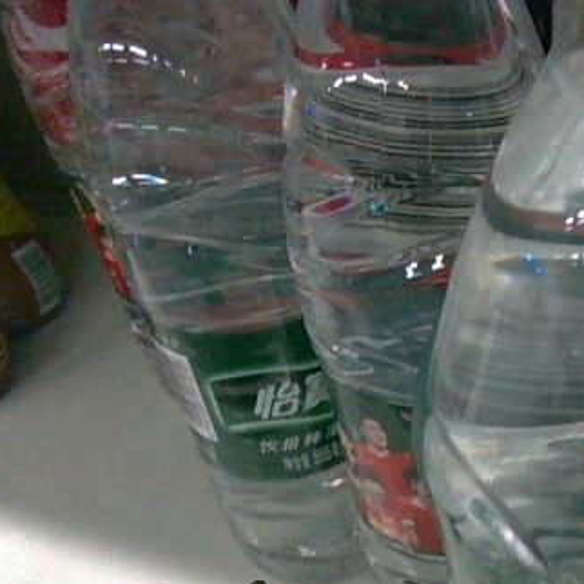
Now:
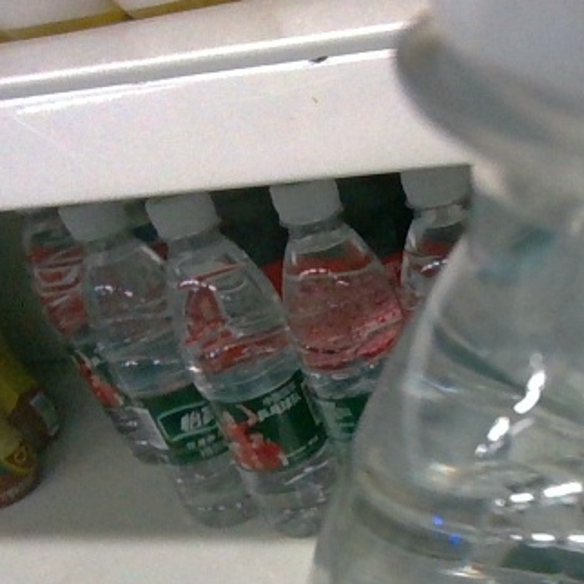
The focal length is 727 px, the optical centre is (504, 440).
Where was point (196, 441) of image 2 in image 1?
[281, 441]
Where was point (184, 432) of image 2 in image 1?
[258, 419]
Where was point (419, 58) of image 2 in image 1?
out of view
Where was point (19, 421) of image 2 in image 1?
out of view
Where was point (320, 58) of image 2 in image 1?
out of view
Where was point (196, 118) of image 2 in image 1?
out of view
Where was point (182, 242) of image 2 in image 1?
out of view
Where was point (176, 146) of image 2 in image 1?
out of view
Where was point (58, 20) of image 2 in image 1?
out of view
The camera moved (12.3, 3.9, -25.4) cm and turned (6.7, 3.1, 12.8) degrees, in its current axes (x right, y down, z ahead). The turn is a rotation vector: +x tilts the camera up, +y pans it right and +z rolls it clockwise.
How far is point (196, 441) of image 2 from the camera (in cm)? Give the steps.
Match in image 1: (281, 441)
Lens distortion: small
Without the rotation = (281, 441) rotated by (-6.7, -3.1, -12.8) degrees = (250, 582)
Shift in y = 582 − 441 = 141 px
Pixels from centre = 582 − 440 = 142 px
Depth = (focal length × move down − pixels from centre × move ahead) ÷ shift = (727 × 3.9 − 142 × (-25.4)) ÷ 141 = (2835.3 − (-3606.8)) ÷ 141 = 6442.1 ÷ 141 = 45.7 cm
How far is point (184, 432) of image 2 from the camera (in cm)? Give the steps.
Match in image 1: (258, 419)
Lens distortion: small
Without the rotation = (258, 419) rotated by (-6.7, -3.1, -12.8) degrees = (223, 565)
Shift in y = 565 − 432 = 133 px
Pixels from centre = 565 − 440 = 125 px
Depth = (focal length × move down − pixels from centre × move ahead) ÷ shift = (727 × 3.9 − 125 × (-25.4)) ÷ 133 = (2835.3 − (-3175)) ÷ 133 = 6010.3 ÷ 133 = 45.2 cm
